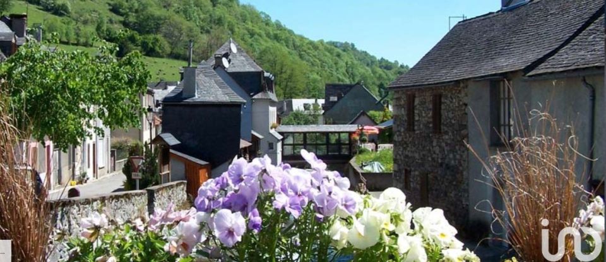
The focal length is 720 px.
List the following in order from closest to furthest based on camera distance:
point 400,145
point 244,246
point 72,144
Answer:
point 244,246
point 72,144
point 400,145

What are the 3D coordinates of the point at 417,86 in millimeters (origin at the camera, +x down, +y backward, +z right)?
(-1297, -20969, 3317)

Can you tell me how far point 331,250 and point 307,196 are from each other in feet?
1.29

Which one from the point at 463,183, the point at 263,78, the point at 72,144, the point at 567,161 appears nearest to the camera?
the point at 567,161

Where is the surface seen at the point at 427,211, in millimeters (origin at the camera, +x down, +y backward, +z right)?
(360, -3227, 553)

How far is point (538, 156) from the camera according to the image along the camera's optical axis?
11.6ft

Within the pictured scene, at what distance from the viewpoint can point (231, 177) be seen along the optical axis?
307cm

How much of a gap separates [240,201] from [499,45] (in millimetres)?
17052

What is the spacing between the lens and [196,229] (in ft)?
10.1

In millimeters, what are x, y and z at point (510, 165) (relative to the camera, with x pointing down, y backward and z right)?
(172, -3662, 1052)

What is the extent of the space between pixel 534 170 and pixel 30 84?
42.7 ft

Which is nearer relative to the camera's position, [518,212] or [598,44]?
[518,212]

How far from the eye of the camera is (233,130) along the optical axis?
30969mm

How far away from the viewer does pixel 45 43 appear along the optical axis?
16.2m

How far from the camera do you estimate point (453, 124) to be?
19000 mm

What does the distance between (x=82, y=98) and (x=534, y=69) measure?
9211 millimetres

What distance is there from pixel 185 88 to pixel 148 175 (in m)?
8.57

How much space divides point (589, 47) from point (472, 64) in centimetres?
579

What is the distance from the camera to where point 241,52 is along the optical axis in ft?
164

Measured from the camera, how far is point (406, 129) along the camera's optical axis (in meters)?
22.4

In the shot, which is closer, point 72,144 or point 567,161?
point 567,161

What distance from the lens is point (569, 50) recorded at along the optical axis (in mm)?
14156

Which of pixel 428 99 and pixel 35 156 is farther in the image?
pixel 428 99
